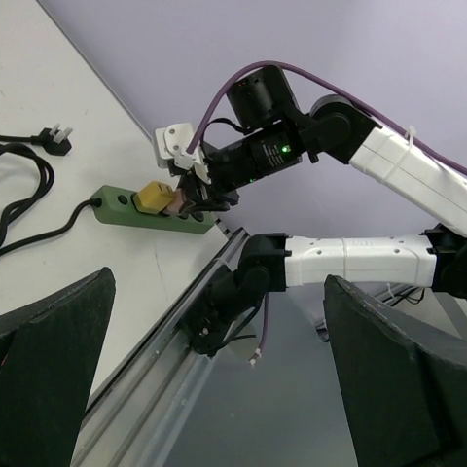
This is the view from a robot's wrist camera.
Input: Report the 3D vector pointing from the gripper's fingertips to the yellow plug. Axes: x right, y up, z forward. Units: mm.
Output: (-103, 75, 381)
